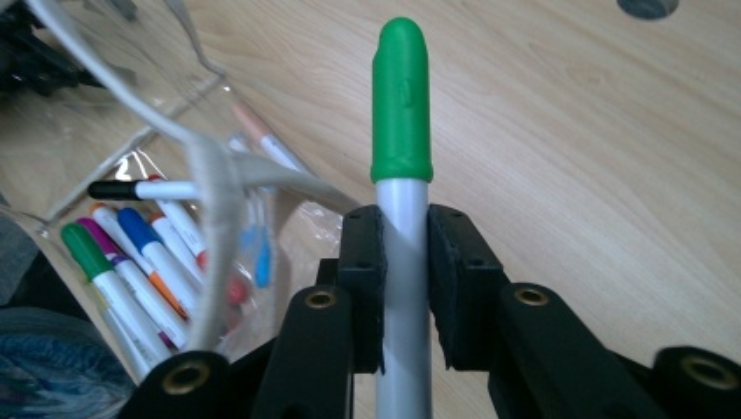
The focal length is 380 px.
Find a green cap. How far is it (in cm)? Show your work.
Position in the image: (402, 161)
Edge pixels: (372, 100), (428, 99)
Span in pixels = √((428 − 372)² + (100 − 99)²) = 56 px
Real span ≈ 1.7 cm
Distance = focal length × real span ÷ span in pixels = 380 × 1.7 ÷ 56 = 11.5 cm
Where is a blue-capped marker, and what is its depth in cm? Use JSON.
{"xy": [142, 236], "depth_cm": 29.3}
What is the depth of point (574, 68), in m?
0.316
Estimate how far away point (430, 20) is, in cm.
34.8
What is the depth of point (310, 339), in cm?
6.0
